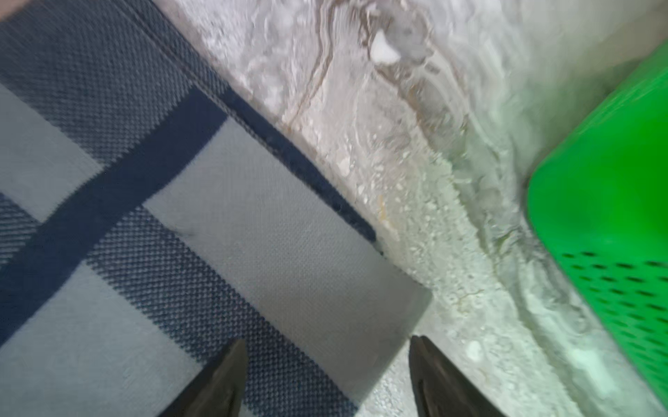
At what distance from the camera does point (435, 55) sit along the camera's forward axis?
15.1 cm

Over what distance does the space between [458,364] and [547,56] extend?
201mm

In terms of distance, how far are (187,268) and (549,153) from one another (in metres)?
0.221

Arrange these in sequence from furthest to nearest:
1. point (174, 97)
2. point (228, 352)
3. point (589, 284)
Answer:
point (589, 284) → point (174, 97) → point (228, 352)

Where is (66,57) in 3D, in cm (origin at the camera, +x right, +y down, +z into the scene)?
(-10.9, -6.1, 9.7)

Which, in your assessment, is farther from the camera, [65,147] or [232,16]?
[232,16]

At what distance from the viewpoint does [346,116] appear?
0.453 ft

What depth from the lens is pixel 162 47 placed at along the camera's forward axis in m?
0.110

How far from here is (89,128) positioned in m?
0.098

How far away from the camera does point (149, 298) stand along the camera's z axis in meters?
0.094

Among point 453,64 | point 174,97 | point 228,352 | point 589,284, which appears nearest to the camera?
point 228,352

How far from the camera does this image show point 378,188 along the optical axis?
0.136 meters

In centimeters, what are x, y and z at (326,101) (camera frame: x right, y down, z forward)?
(-0.1, -6.1, 13.7)

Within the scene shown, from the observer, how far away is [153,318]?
0.307ft

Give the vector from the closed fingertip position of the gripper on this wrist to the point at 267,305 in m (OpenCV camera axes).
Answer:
(-0.026, -0.013, 0.005)

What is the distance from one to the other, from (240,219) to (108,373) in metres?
0.071

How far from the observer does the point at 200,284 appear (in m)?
0.098

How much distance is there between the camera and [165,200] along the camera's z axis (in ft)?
0.326

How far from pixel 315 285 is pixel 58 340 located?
0.320 ft

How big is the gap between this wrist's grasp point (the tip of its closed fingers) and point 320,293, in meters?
0.020

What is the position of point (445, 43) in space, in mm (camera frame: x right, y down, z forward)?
(76, -103, 153)

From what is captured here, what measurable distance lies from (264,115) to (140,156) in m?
0.062

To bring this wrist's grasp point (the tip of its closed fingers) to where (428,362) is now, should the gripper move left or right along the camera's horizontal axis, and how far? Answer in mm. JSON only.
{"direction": "right", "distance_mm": 33}

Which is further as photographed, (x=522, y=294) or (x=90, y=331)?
(x=522, y=294)

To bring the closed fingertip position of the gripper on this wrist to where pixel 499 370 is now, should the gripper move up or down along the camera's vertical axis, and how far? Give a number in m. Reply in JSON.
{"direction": "down", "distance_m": 0.035}

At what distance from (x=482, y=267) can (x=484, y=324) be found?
31 mm

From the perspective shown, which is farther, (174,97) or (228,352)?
(174,97)
